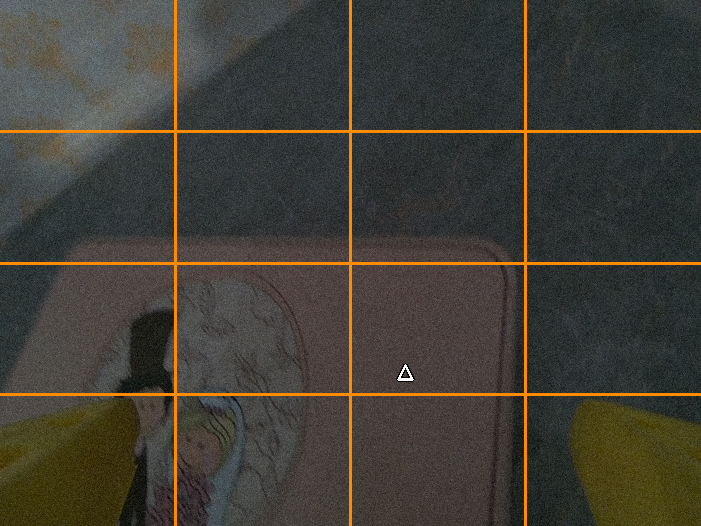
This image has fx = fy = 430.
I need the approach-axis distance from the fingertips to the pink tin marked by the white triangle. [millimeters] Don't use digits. Forty-six millimetres
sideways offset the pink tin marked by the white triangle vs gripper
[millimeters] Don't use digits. Right by seventeen millimetres
